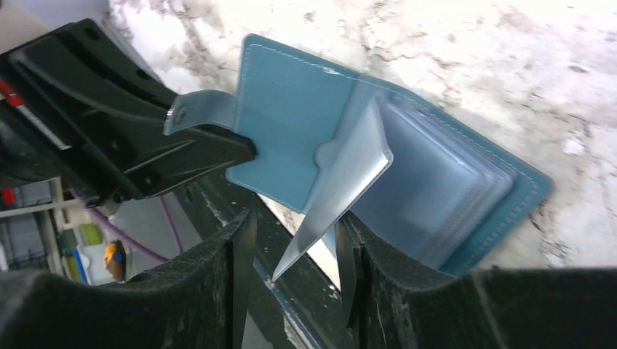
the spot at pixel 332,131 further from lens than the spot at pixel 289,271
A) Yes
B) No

B)

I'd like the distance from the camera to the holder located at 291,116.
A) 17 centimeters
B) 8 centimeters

A)

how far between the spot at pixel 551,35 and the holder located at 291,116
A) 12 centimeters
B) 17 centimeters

A)

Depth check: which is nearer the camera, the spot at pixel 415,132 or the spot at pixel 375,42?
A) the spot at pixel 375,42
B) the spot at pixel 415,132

B)

